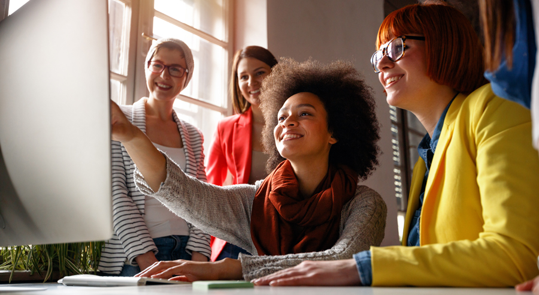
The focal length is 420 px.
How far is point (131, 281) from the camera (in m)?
0.864
